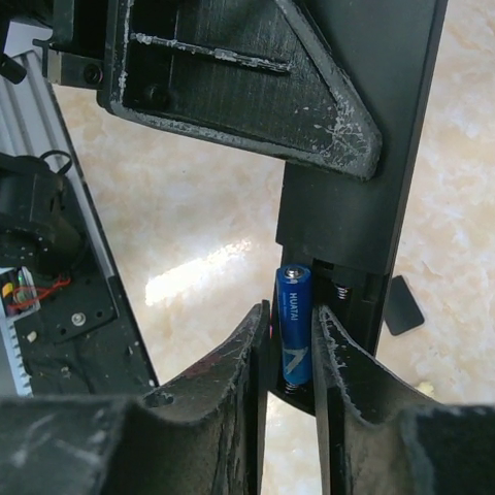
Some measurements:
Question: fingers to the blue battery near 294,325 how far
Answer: Roughly 0.011 m.

